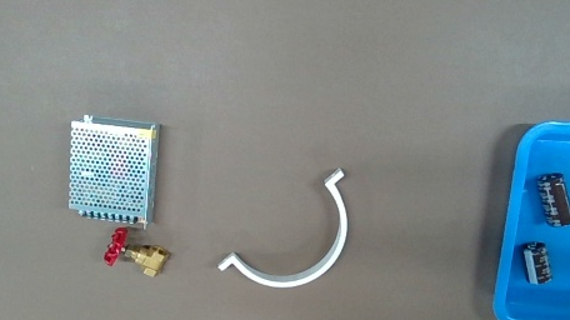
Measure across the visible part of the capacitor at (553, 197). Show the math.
Actual span ~ 6.6 cm
Opposite edges: (548, 173), (561, 226)
Span in the image = sqrt((561 - 548)**2 + (226 - 173)**2) = 55 px
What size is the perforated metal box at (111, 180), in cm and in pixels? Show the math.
Actual span ~ 12.4 cm
Opposite edges: (108, 219), (116, 119)
Span in the image = sqrt((116 - 108)**2 + (219 - 119)**2) = 100 px
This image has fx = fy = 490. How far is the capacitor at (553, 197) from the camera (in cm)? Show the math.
Distance = focal length * actual span / span in the image = 490 * 6.6 / 55 = 58.8 cm
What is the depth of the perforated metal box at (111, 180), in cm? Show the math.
Distance = focal length * actual span / span in the image = 490 * 12.4 / 100 = 60.8 cm
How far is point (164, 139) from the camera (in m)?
0.616
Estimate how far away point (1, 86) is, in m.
0.612
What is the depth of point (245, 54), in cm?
59.0
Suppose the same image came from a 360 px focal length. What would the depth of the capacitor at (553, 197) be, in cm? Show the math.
Distance = focal length * actual span / span in the image = 360 * 6.6 / 55 = 43.2 cm
